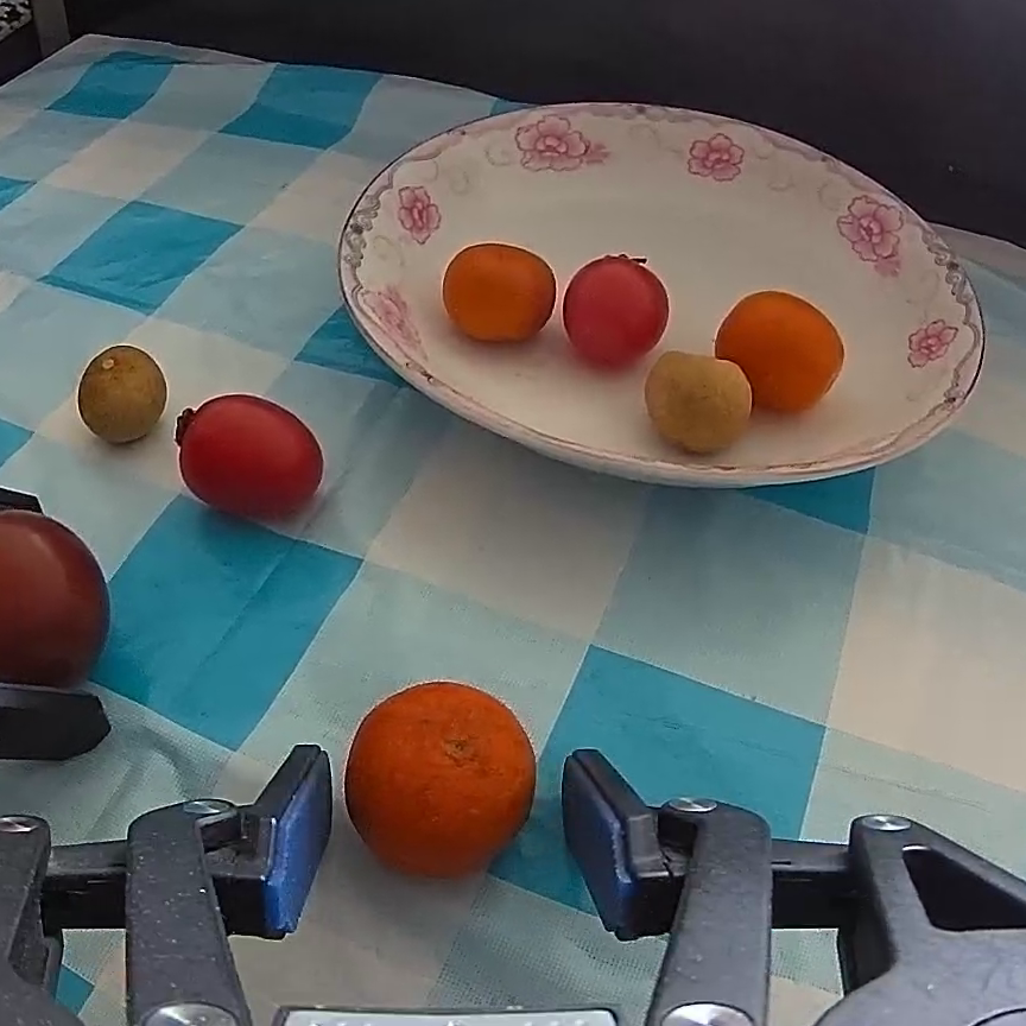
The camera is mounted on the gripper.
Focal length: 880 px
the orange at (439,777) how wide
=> Width-wise, the orange at (439,777) comes in at 3.0cm.
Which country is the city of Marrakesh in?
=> Marrakesh is in Morocco.
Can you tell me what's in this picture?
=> A gripper reaches around an orange fruit on a checked tablecloth, with other small round fruits or vegetables nearby and some more on a patterned plate.
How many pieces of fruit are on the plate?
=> There are four pieces on the plate.
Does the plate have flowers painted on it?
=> Yes, pink ones.
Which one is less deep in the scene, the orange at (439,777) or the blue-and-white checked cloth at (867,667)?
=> In this photo, of the orange at (439,777) and the blue-and-white checked cloth at (867,667), the one closer to the camera is the orange.
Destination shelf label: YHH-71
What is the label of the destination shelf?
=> YHH-71
